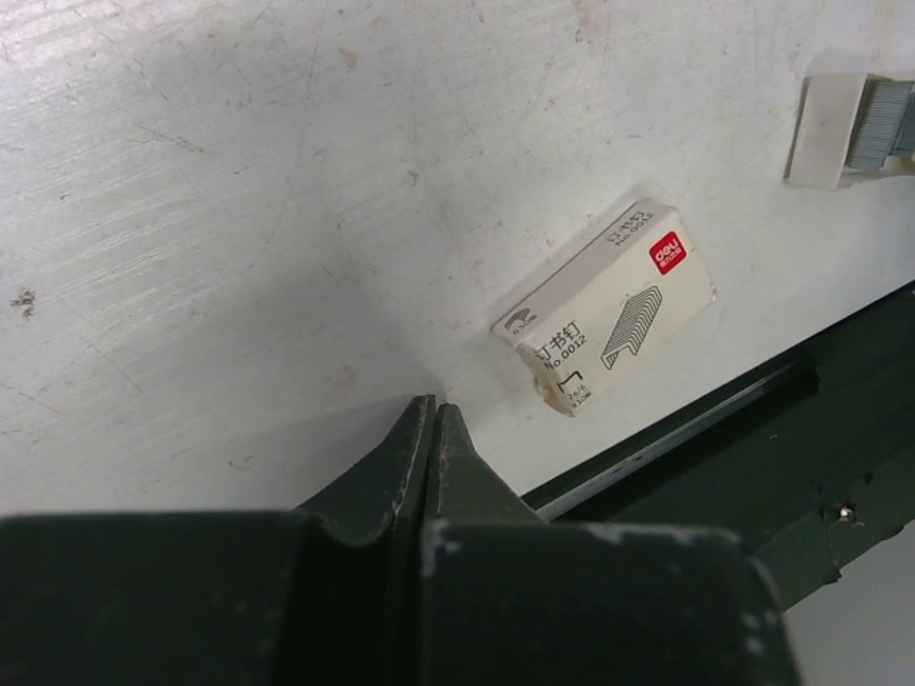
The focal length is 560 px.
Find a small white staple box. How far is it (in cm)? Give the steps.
Location: (636, 282)
Edges: (571, 260), (651, 353)
Span in pixels = √((651 - 571)² + (353 - 260)²) = 123 px
Actual span ≈ 3.3 cm
Distance = focal length × actual span / span in pixels = 560 × 3.3 / 123 = 15.0 cm
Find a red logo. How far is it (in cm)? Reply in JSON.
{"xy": [668, 250], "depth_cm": 13.8}
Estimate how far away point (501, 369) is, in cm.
15.6
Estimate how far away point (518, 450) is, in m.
0.171
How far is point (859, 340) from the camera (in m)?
0.215
